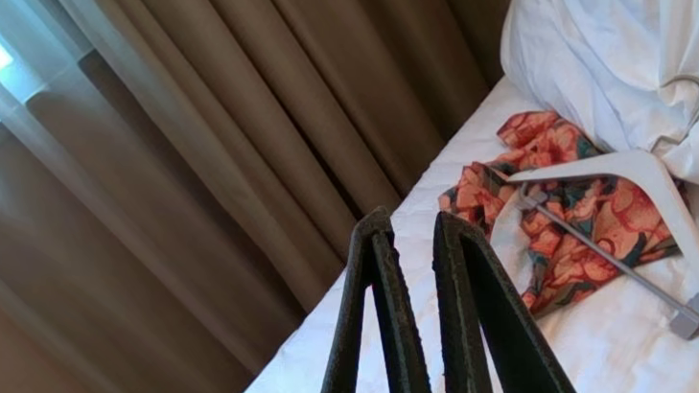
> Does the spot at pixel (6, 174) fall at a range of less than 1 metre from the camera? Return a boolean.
False
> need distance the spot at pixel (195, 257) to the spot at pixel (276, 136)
0.4 metres
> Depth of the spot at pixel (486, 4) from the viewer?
2.0 metres
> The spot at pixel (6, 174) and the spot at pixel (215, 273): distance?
0.6 metres
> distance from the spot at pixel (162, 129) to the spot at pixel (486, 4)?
1.1 metres
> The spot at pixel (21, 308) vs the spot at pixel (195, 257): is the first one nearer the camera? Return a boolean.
True
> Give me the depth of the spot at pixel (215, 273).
1.7 metres
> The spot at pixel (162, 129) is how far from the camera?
1.5 metres
